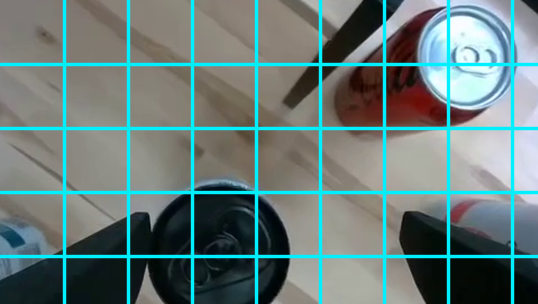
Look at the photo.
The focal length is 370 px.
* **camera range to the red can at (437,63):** 7.5 inches
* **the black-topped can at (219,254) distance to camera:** 5.4 inches
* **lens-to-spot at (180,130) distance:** 11.4 inches
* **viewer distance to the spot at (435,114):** 7.8 inches
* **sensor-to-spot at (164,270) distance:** 5.3 inches
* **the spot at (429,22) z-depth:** 7.5 inches
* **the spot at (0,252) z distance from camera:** 8.3 inches
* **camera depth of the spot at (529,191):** 12.8 inches
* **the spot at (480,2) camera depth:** 13.0 inches
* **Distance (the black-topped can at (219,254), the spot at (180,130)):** 6.7 inches
